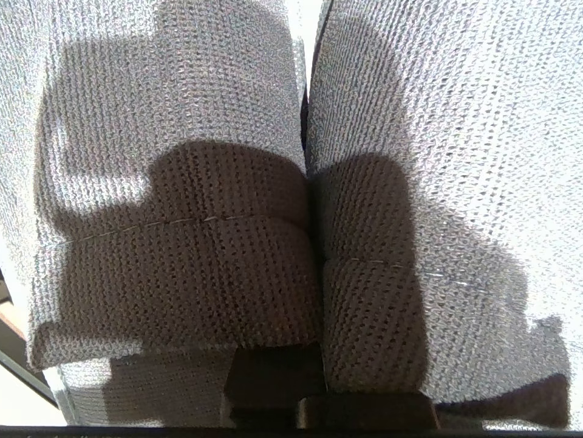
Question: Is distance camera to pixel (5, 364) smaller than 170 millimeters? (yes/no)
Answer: No

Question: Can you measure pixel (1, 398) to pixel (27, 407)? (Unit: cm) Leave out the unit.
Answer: 1.8

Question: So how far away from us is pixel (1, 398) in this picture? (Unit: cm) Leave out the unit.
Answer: 26.5

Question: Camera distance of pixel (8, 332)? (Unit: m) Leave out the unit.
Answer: 0.278

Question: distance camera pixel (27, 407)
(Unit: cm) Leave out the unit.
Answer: 26.9

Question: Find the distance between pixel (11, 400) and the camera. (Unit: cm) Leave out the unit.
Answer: 26.6

